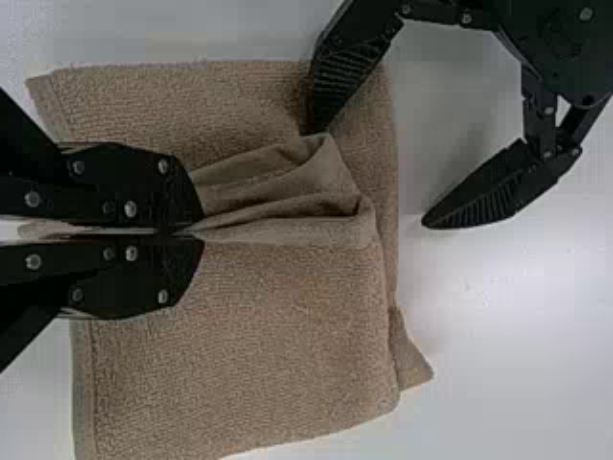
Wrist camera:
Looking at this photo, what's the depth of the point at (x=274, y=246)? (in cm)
22.9
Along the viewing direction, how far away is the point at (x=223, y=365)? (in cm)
23.6
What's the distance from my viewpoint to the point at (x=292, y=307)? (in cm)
24.1
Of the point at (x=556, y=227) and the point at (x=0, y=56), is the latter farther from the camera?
no
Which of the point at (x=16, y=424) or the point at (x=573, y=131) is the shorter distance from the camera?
point at (x=573, y=131)
